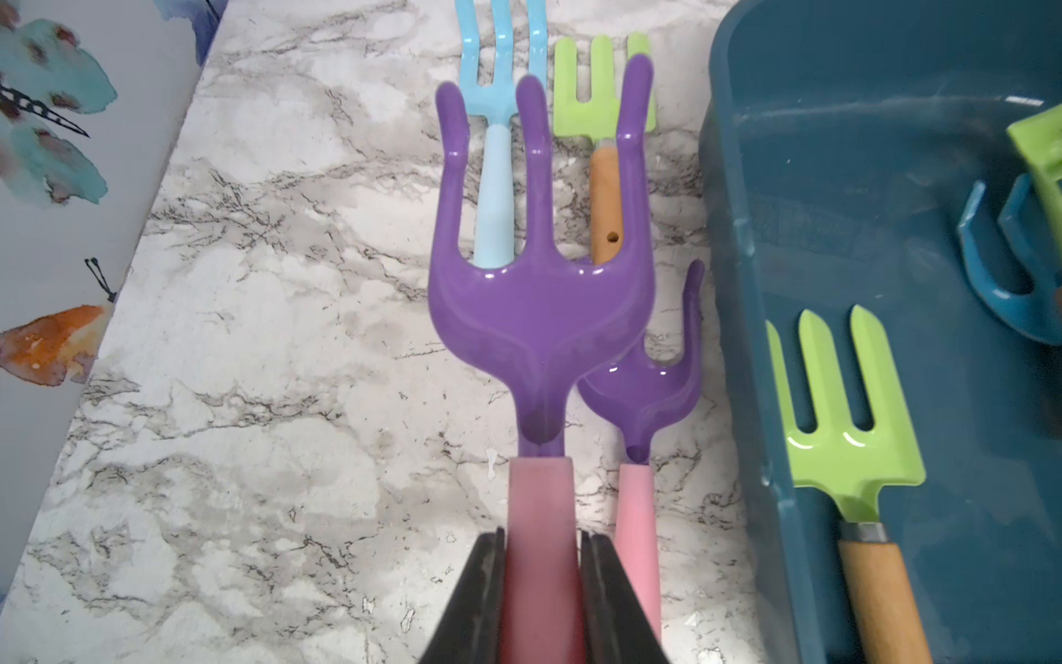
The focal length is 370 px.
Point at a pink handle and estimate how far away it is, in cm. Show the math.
Position in the image: (543, 591)
Opposite edges: (505, 560), (577, 560)
Apparent size = 577 − 505 = 72 px
Physical size ≈ 1.5 cm
Distance = focal length × physical size / apparent size = 370 × 1.5 / 72 = 7.7 cm
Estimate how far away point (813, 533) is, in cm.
18.6
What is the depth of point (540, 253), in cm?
10.9
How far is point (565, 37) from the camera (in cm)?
28.3
